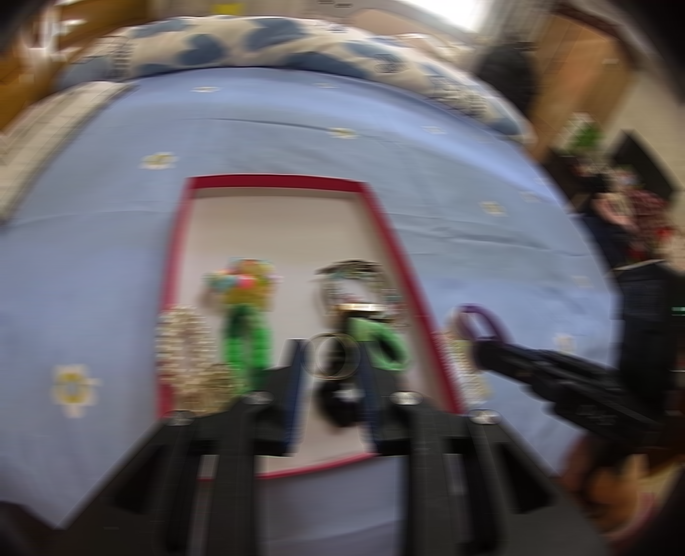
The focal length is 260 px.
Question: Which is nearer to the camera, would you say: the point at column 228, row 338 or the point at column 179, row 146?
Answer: The point at column 228, row 338 is in front.

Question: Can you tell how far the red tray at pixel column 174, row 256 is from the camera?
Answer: That's 7.8 in.

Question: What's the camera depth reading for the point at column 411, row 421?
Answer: The point at column 411, row 421 sits about 2.7 in away.

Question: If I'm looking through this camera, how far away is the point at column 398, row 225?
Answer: Maybe 13.0 in.

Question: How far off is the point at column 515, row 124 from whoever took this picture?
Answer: About 33.5 in.

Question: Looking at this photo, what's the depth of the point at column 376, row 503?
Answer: I'd estimate 5.7 in.

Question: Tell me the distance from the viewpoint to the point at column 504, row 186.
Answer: Estimated at 21.7 in.

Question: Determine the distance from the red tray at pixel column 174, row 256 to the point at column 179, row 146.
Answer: About 9.3 in, straight-line.

